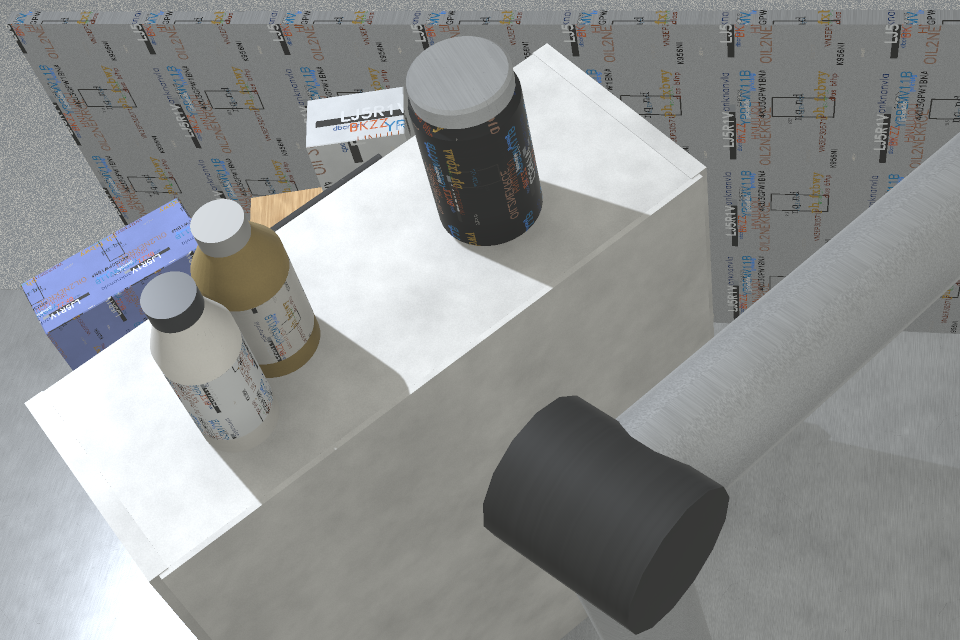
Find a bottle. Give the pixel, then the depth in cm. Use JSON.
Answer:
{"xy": [254, 286], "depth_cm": 77.1}

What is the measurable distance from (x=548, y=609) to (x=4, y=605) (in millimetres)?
519

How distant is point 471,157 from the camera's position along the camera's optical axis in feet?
2.603

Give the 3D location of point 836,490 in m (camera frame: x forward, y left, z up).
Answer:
(1.232, -0.311, -0.149)

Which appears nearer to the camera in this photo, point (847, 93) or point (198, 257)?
point (198, 257)

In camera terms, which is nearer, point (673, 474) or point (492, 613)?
point (673, 474)

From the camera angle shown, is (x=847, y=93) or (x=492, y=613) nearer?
(x=492, y=613)

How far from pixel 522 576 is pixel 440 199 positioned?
0.354 meters

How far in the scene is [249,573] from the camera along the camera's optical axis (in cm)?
82.6

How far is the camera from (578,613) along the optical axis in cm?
118.5

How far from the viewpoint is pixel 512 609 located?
3.591ft

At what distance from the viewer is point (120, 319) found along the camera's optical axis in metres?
1.222

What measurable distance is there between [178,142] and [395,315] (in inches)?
38.14

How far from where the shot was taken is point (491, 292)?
33.37 inches

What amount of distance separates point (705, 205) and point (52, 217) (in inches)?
81.92

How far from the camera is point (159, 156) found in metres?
1.768

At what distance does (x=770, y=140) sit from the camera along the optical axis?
1.560 meters

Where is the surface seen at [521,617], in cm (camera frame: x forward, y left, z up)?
(111.5, -3.3, -23.5)
